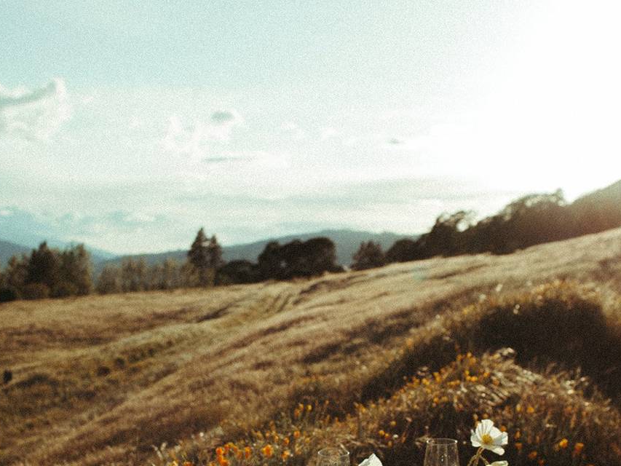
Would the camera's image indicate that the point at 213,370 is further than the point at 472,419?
Yes

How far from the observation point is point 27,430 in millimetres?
19205

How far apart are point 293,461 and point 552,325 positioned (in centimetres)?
557

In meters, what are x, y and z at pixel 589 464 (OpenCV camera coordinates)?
(2.26, 1.88, 4.19)

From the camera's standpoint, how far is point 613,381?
6.75 m

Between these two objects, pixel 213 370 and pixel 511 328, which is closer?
pixel 511 328

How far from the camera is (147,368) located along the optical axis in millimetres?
25965

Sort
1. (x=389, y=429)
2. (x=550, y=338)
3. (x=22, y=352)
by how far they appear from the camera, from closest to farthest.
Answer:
(x=389, y=429) → (x=550, y=338) → (x=22, y=352)

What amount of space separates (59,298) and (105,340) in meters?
37.2

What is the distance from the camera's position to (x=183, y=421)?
30.4 feet

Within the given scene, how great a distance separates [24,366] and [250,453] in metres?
30.4

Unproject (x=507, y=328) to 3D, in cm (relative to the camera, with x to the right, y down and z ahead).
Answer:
(319, 154, 839)

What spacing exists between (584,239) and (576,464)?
98.4ft

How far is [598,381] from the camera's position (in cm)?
666

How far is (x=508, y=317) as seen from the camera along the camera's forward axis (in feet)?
28.0

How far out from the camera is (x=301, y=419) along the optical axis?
6454 millimetres

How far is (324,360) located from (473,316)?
426cm

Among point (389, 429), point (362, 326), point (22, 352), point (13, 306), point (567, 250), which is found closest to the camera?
point (389, 429)

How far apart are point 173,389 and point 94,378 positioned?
39.2ft

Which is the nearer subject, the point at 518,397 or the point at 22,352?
the point at 518,397

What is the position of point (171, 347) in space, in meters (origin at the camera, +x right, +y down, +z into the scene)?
(-8.18, 6.76, 30.70)

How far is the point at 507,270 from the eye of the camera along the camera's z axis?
19074mm

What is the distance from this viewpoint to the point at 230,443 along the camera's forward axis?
4.45 m
